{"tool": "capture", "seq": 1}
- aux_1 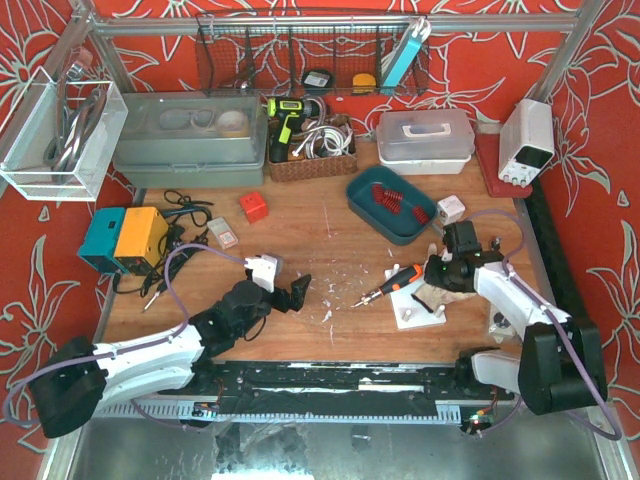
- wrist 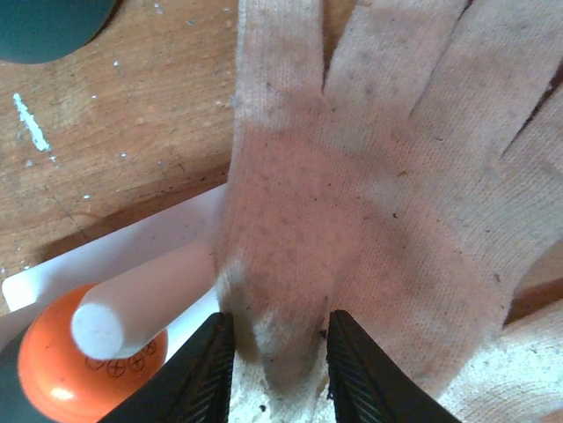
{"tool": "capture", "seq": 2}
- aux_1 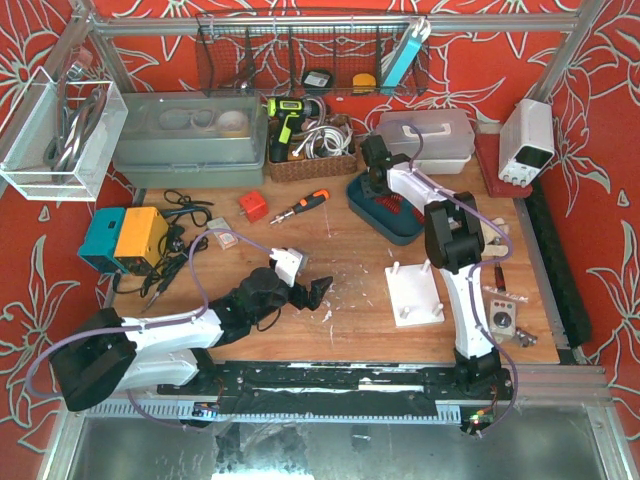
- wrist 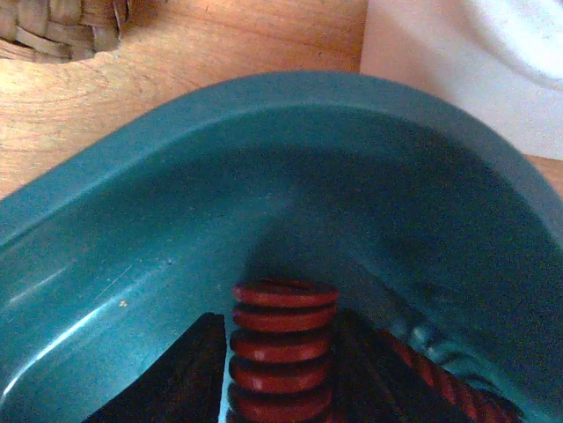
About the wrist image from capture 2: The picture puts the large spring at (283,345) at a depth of 3.2in.
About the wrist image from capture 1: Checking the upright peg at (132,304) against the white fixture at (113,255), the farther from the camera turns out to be the white fixture.
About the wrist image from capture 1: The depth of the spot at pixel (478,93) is 3.8in.
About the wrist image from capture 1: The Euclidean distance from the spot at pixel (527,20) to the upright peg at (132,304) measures 4.9in.
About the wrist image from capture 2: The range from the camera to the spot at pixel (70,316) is 3.9in.
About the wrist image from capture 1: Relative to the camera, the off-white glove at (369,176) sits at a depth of 4.1in.
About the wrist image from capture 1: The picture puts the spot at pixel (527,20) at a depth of 3.8in.
